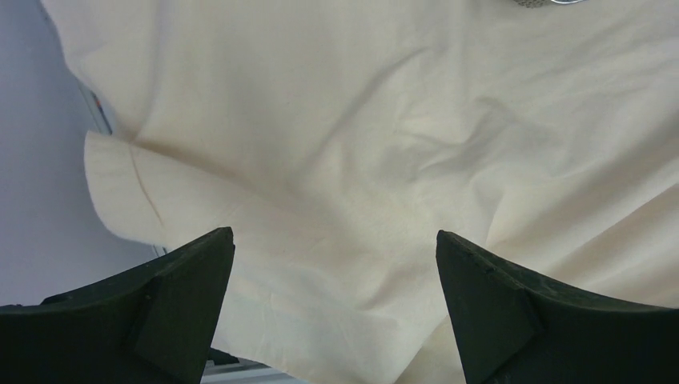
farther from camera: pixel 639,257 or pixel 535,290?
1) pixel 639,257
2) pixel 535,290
1
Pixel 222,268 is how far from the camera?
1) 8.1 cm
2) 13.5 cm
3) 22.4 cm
2
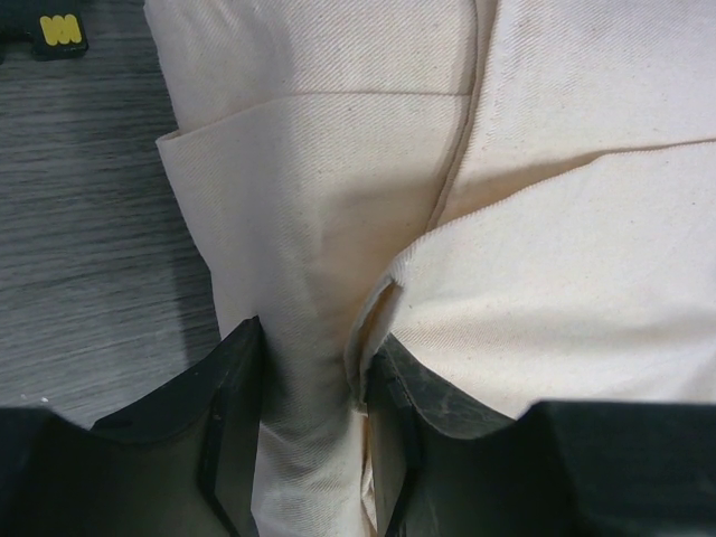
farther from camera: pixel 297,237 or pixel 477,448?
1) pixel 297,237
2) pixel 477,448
1
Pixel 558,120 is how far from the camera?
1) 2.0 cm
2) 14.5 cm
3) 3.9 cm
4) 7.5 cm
2
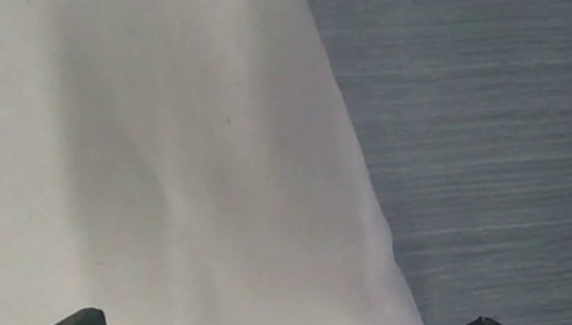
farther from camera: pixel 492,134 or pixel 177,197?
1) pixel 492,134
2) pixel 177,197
1
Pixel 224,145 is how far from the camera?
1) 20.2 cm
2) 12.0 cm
1
